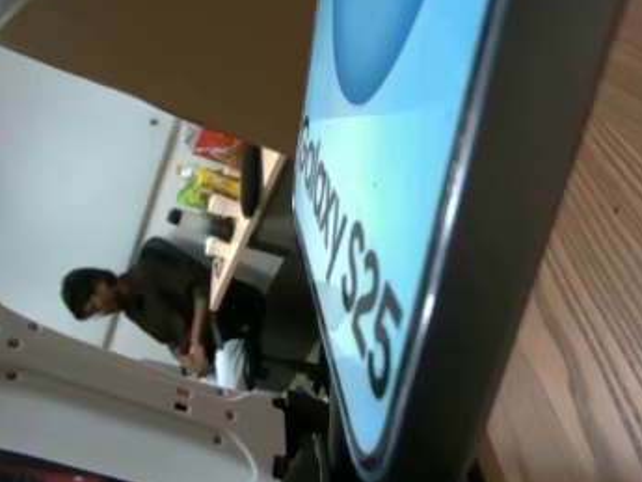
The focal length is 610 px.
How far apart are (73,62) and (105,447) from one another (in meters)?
0.568

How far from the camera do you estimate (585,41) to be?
3.4cm

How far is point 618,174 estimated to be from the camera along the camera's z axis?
38.8 centimetres

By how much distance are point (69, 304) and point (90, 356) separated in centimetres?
262.8

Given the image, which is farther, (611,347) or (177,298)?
(177,298)

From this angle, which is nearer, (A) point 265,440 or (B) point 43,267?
(A) point 265,440

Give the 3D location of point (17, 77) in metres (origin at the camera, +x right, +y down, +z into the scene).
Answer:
(-1.230, -0.666, 2.521)

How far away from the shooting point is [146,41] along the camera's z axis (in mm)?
730

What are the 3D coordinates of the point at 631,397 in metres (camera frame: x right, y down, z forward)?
(0.175, 0.088, 0.327)

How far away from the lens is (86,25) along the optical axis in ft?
2.359

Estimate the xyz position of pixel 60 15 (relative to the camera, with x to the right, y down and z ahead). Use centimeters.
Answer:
(-30.0, -26.0, 71.4)

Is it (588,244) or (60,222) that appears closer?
(588,244)

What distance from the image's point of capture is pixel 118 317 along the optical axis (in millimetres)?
3087

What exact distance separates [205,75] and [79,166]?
2.119m

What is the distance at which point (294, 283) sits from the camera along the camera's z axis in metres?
2.712

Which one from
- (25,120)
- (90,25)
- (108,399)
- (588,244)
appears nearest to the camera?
(108,399)

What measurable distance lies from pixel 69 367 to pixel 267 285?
2553 millimetres

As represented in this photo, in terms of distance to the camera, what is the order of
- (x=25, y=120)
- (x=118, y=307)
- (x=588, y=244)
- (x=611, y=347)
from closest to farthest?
(x=611, y=347) < (x=588, y=244) < (x=25, y=120) < (x=118, y=307)

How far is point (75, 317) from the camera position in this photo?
9.159ft

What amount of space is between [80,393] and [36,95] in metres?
2.560

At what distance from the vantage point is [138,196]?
108.42 inches

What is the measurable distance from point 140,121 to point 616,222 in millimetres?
2517

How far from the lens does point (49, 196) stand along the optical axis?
269.1 cm
